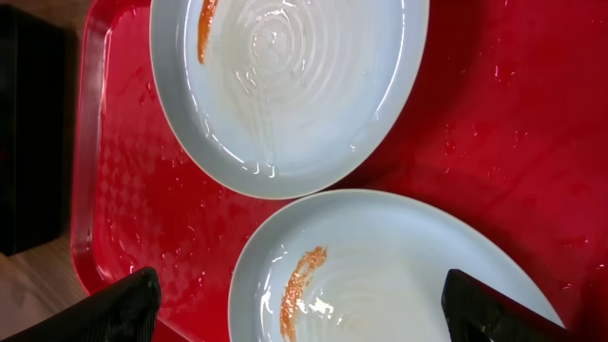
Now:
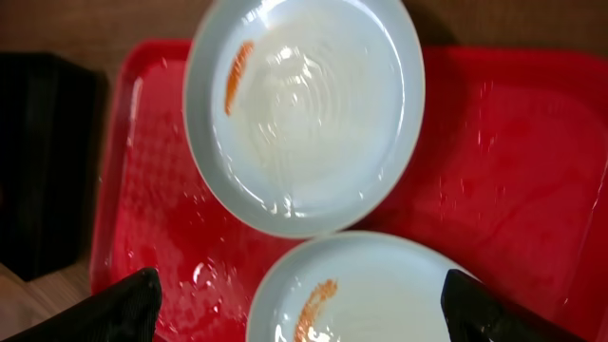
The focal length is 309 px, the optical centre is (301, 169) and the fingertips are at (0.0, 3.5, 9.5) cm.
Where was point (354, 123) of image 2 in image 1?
[344, 61]
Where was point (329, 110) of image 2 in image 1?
[314, 47]
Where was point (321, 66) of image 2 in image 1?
out of view
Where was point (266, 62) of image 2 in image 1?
out of view
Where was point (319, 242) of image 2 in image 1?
[306, 203]
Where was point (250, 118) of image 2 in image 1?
[225, 65]
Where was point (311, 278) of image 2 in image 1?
[297, 245]
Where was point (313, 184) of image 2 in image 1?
[299, 139]
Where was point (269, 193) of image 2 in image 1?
[250, 152]
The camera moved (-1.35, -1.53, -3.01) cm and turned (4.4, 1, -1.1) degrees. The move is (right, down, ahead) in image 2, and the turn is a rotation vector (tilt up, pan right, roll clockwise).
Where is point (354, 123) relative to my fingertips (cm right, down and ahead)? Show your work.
Same point in image 1: (344, 61)
Lens distortion: small
With the camera's turn undone = (344, 61) rotated by (-4.4, -1, 1.1) degrees = (339, 88)
Disparity in y = 88 - 123 = -35 px
Pixels from centre = 88 - 169 = -81 px
Depth = (focal length × move down - pixels from centre × move ahead) / disparity = (309 × (-1.53) - (-81) × (-3.01)) / (-35) = (-472.77 - 243.81) / (-35) = -716.58 / (-35) = 20.5 cm
Right of the camera = (x - centre x) × depth / focal length = (354 - 301) × 20.5 / 309 = 3.5 cm
Down from the camera = (y - centre y) × depth / focal length = (123 - 169) × 20.5 / 309 = -3.1 cm
Offset = (right, down, depth) - fingertips = (3.5, -3.1, 20.5) - (0.0, 3.5, 9.5) = (3.5, -6.6, 11.0) cm
Would the fingertips close on that exact spot? no
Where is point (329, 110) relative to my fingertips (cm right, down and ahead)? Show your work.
Same point in image 1: (314, 47)
Lens distortion: small
With the camera's turn undone = (314, 47) rotated by (-4.4, -1, 1.1) degrees = (310, 74)
Disparity in y = 74 - 110 = -36 px
Pixels from centre = 74 - 169 = -95 px
Depth = (focal length × move down - pixels from centre × move ahead) / disparity = (309 × (-1.53) - (-95) × (-3.01)) / (-36) = (-472.77 - 285.95) / (-36) = -758.72 / (-36) = 21.1 cm
Right of the camera = (x - centre x) × depth / focal length = (329 - 301) × 21.1 / 309 = 1.9 cm
Down from the camera = (y - centre y) × depth / focal length = (110 - 169) × 21.1 / 309 = -4.0 cm
Offset = (right, down, depth) - fingertips = (1.9, -4.0, 21.1) - (0.0, 3.5, 9.5) = (1.9, -7.5, 11.6) cm
Would the fingertips close on that exact spot? no
